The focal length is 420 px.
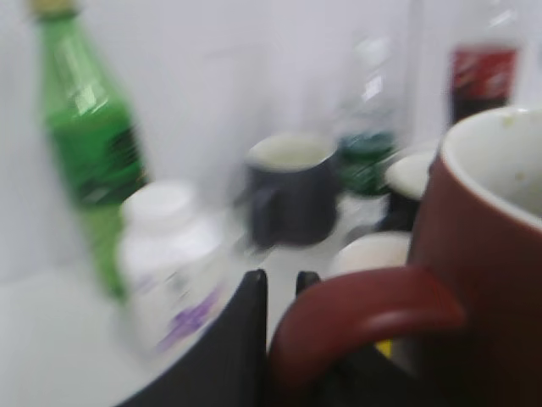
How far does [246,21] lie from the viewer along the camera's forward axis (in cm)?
46.9

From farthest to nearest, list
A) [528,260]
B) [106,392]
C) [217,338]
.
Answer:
1. [106,392]
2. [217,338]
3. [528,260]

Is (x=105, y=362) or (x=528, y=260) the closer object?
(x=528, y=260)

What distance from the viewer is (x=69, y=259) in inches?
17.02

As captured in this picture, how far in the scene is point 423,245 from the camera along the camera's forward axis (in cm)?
8.3

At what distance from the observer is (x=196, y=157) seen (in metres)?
0.482

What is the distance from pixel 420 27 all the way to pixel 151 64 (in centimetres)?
41.7

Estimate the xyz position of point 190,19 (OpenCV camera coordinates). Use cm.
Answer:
(-8.3, -17.5, 43.0)

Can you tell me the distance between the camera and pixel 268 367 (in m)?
0.079

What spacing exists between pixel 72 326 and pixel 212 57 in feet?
0.976

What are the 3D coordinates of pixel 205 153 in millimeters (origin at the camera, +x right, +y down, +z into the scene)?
(-77, -43, 488)

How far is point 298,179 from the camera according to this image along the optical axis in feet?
1.282

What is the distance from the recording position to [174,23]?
0.422 meters

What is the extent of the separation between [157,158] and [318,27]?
265 mm

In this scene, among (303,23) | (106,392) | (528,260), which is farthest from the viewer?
(303,23)

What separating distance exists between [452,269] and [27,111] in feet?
1.298

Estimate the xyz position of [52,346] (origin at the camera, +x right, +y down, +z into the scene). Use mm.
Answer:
(-173, 124, 333)

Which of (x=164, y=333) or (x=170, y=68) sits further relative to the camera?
(x=170, y=68)

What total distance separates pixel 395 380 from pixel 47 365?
324mm

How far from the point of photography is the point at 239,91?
0.491 meters

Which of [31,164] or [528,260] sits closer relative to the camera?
[528,260]

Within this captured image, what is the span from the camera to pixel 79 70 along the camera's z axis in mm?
316
